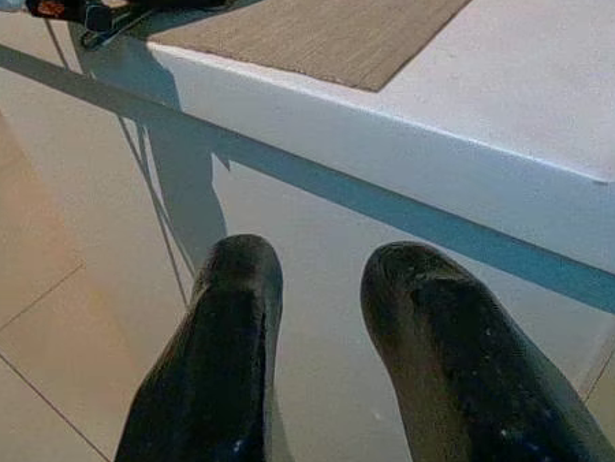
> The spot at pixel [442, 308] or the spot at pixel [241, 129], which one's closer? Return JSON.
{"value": "spot at pixel [442, 308]"}
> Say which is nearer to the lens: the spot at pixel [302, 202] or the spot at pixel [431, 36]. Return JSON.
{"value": "spot at pixel [431, 36]"}
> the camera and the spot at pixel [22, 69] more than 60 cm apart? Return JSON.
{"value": false}
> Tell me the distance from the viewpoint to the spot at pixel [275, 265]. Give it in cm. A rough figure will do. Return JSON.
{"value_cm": 10}
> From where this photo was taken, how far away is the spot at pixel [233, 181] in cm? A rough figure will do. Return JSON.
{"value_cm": 33}
